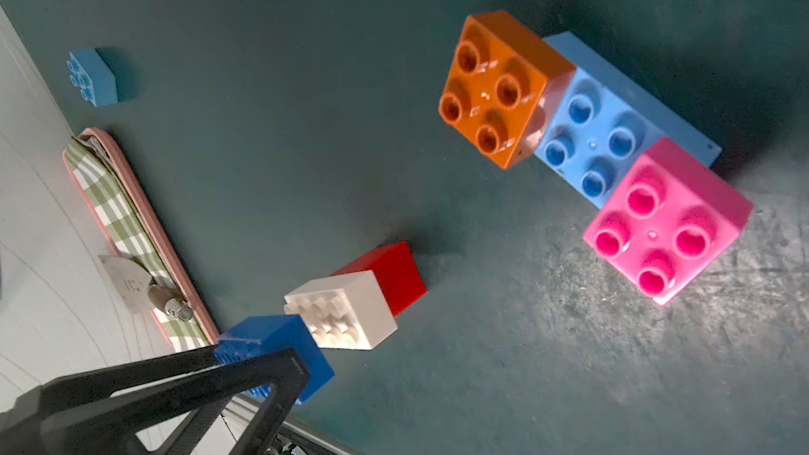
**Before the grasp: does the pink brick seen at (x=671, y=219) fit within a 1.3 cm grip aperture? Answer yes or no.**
no

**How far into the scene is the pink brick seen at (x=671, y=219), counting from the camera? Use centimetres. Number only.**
12.4

